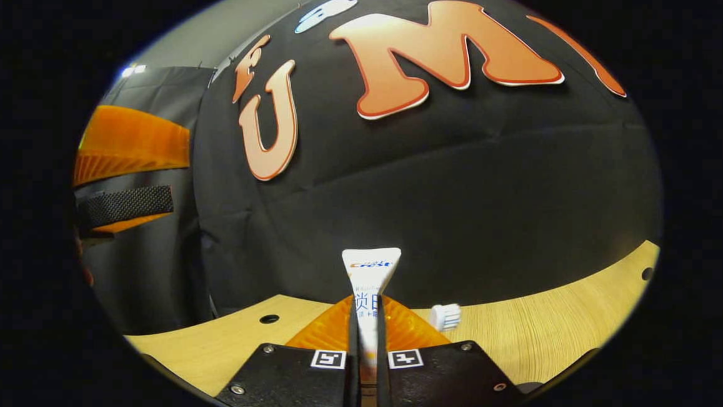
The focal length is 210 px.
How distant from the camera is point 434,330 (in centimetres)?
8.0

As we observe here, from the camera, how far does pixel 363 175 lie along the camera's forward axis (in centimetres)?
31.5

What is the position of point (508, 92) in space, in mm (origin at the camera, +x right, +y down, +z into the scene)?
(200, -176, 174)

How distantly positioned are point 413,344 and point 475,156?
0.813ft

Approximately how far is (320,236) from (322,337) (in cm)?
32.0

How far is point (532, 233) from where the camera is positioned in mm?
202

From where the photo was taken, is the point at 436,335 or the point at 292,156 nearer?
the point at 436,335

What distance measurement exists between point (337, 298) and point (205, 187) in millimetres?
619

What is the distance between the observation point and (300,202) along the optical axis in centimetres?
39.9

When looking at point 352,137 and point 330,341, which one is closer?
point 330,341

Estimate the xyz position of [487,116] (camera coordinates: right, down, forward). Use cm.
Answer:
(16.5, -13.3, 20.4)

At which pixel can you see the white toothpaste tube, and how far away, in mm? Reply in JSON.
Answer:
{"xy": [369, 276], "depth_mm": 139}

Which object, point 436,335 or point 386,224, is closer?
point 436,335

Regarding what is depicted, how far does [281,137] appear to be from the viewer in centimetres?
39.6

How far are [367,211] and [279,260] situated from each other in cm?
32.7

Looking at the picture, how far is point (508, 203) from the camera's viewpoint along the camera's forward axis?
215 mm

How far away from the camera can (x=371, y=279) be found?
0.137 meters

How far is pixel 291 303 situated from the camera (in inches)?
18.27
